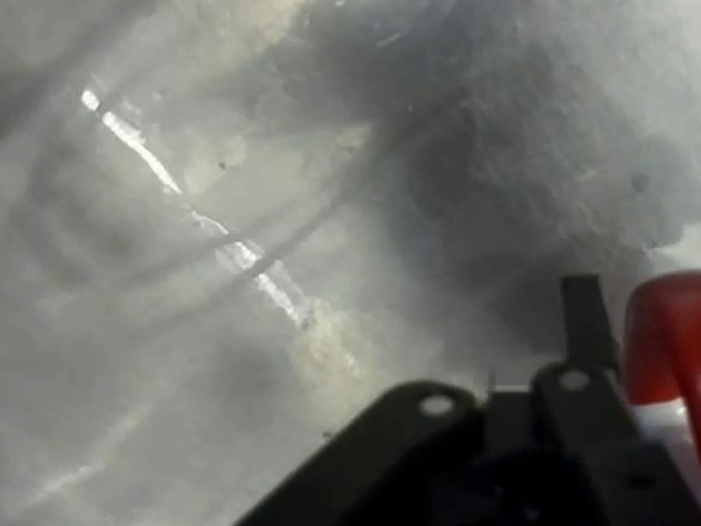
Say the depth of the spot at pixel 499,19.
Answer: Around 0.199m.
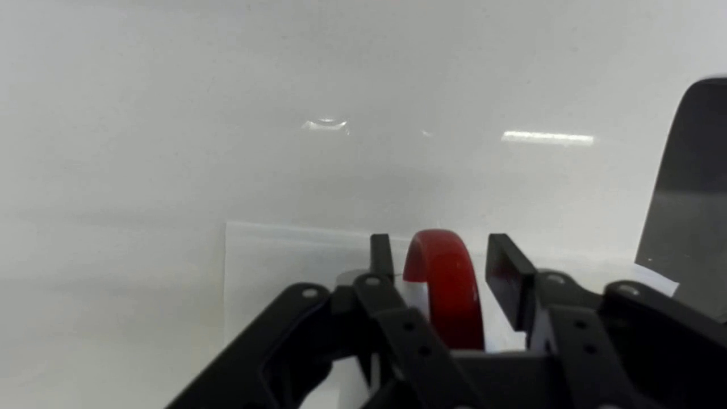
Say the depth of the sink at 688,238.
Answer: Around 0.396m.
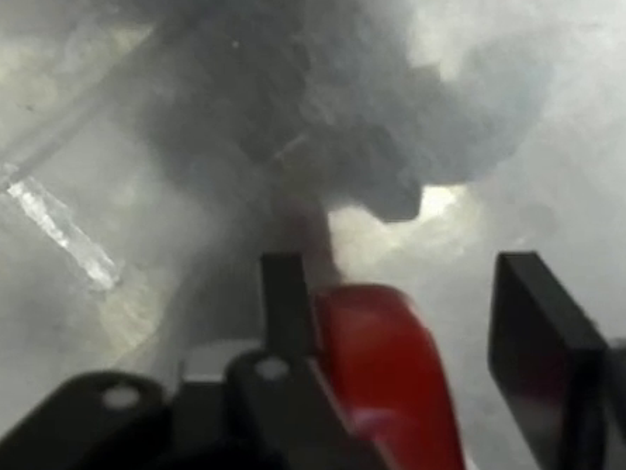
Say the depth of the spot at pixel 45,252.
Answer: Around 0.211m.
